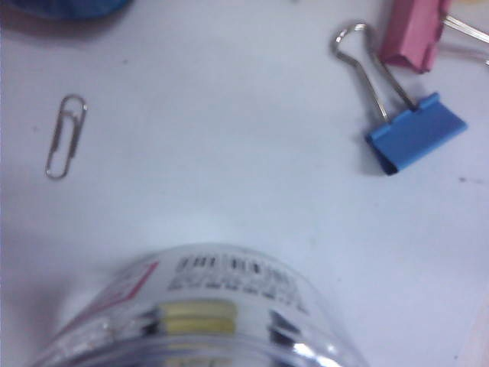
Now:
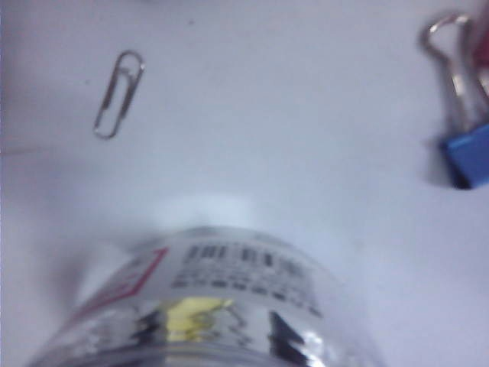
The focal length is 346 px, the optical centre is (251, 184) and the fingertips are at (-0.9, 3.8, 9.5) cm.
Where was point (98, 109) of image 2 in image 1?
[48, 152]
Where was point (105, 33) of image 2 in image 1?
[46, 82]
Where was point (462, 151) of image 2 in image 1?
[385, 140]
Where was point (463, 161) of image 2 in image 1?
[387, 149]
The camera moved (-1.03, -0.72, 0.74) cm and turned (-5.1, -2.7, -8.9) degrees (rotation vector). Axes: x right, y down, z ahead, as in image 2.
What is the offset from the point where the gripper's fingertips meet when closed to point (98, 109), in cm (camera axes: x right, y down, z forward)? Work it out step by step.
Match in image 1: (48, 152)
Lens distortion: small
Corrected for the turn = (48, 152) rotated by (5.1, 2.7, 8.9) degrees = (76, 92)
Disparity in x = 76 − 98 = -22 px
Pixels from centre = 76 − 251 = -175 px
Depth = (focal length × move right − pixels from centre × move ahead) ÷ disparity = (346 × (-1.03) − (-175) × 0.74) ÷ (-22) = (-356.38 − (-129.5)) ÷ (-22) = -226.88 ÷ (-22) = 10.3 cm
Right of the camera = (x − centre x) × depth ÷ focal length = (98 − 251) × 10.3 ÷ 346 = -4.6 cm
Down from the camera = (y − centre y) × depth ÷ focal length = (109 − 184) × 10.3 ÷ 346 = -2.2 cm
Offset = (right, down, depth) − fingertips = (-4.6, -2.2, 10.3) − (-0.9, 3.8, 9.5) = (-3.7, -6.0, 0.8) cm
Is that point where the fingertips would close? no
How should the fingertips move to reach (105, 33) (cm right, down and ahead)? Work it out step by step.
Match in image 1: (46, 82)
Lens distortion: small
Corrected for the turn = (46, 82) rotated by (5.1, 2.7, 8.9) degrees = (81, 21)
Disparity in x = 81 − 105 = -24 px
Pixels from centre = 81 − 251 = -170 px
Depth = (focal length × move right − pixels from centre × move ahead) ÷ disparity = (346 × (-1.03) − (-170) × 0.74) ÷ (-24) = (-356.38 − (-125.8)) ÷ (-24) = -230.58 ÷ (-24) = 9.6 cm
Right of the camera = (x − centre x) × depth ÷ focal length = (105 − 251) × 9.6 ÷ 346 = -4.1 cm
Down from the camera = (y − centre y) × depth ÷ focal length = (33 − 184) × 9.6 ÷ 346 = -4.2 cm
Offset = (right, down, depth) − fingertips = (-4.1, -4.2, 9.6) − (-0.9, 3.8, 9.5) = (-3.2, -8.0, 0.1) cm
Is that point where the fingertips would close? no
